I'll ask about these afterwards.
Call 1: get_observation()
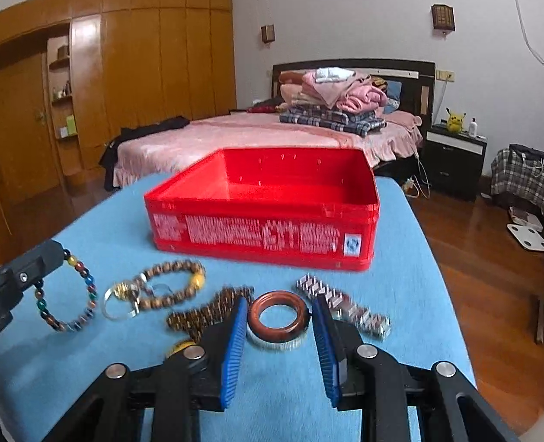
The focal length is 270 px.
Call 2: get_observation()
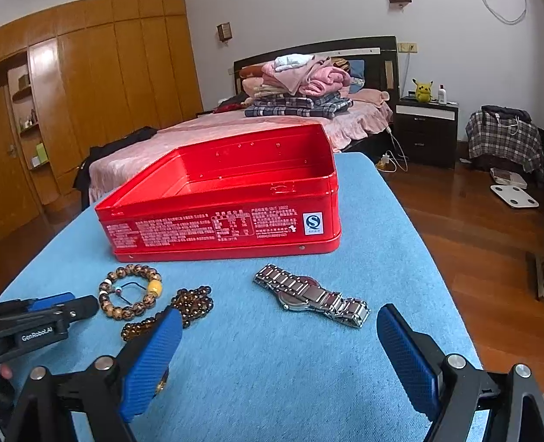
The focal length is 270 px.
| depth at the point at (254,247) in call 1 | 9.9 inches. |
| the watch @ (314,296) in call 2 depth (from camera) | 6.6 inches. |
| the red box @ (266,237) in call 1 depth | 9.6 inches. |
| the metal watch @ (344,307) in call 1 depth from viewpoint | 7.5 inches. |
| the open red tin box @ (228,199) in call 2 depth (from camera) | 8.0 inches. |
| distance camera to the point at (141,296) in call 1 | 8.4 inches. |
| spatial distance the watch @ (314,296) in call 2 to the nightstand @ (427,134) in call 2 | 74.7 inches. |
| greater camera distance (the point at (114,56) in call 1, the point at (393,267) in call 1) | The point at (114,56) in call 1. |
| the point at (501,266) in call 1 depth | 36.1 inches. |
